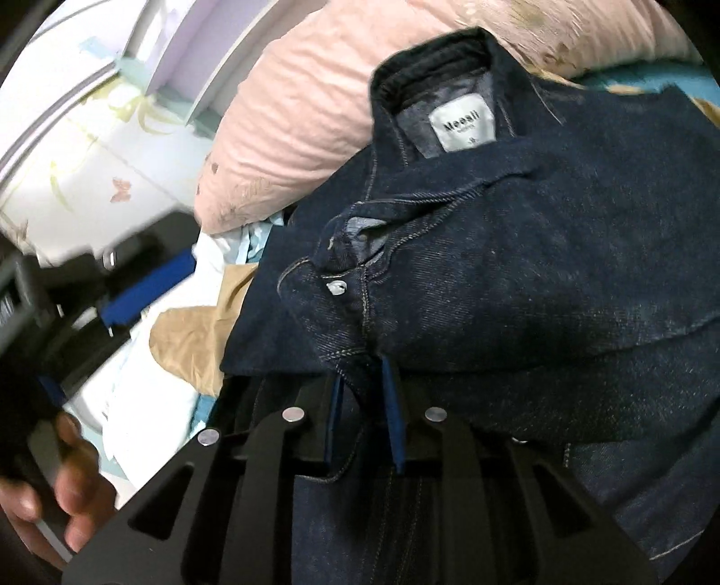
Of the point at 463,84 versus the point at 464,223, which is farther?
the point at 463,84

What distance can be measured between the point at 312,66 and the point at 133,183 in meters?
0.757

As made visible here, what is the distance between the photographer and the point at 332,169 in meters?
0.336

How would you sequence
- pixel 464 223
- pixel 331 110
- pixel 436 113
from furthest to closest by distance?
pixel 331 110 → pixel 436 113 → pixel 464 223

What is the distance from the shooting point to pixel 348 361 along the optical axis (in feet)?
0.414

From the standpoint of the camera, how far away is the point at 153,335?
1.295ft

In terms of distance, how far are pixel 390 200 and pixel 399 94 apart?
0.138 meters

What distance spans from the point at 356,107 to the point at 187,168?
2.740 ft

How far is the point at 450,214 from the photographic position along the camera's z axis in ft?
0.481

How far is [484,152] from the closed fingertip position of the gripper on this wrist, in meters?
0.145

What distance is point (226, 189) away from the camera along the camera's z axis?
40.2cm

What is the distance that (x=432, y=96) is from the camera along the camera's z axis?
0.662 ft

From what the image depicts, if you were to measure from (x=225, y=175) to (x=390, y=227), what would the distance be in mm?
361

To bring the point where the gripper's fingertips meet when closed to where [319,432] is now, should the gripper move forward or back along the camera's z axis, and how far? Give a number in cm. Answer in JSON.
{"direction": "back", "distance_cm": 5.6}

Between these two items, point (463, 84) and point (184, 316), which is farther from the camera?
point (184, 316)

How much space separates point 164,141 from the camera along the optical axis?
0.704 meters

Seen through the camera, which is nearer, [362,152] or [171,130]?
[362,152]

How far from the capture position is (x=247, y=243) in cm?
51.1

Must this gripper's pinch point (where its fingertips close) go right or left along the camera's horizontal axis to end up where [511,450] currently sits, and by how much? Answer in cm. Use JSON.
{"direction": "right", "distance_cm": 4.1}

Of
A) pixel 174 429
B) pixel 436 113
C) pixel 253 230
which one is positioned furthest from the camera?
pixel 253 230

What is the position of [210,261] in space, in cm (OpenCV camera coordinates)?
(-29.0, -6.5, 48.9)

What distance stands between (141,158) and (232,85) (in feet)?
1.371

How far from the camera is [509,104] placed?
167 mm

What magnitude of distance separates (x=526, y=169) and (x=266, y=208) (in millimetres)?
393

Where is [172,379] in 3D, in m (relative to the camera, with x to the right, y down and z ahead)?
(-0.334, 0.153, 0.400)

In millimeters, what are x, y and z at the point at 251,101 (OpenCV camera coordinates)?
(-163, -293, 325)

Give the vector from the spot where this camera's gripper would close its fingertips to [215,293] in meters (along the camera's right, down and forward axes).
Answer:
(-0.259, -0.039, 0.326)
